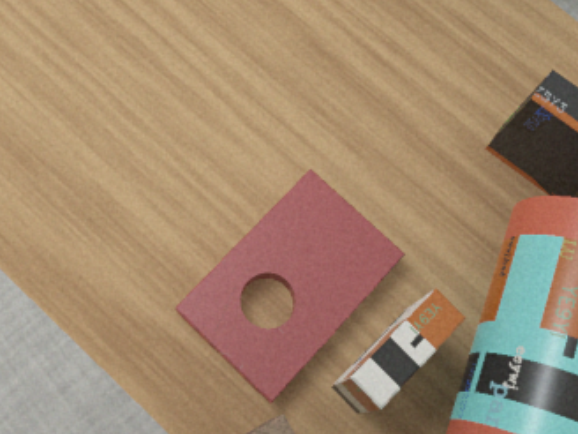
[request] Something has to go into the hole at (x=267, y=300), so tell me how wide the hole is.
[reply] 0.021 m
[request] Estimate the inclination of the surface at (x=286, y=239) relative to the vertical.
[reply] 90 degrees
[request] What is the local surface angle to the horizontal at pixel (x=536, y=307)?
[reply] 41 degrees
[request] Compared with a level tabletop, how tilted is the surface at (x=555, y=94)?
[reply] 0 degrees
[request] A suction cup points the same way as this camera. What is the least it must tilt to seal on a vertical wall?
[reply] 75 degrees
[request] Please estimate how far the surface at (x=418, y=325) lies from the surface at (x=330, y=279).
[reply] 0.052 m
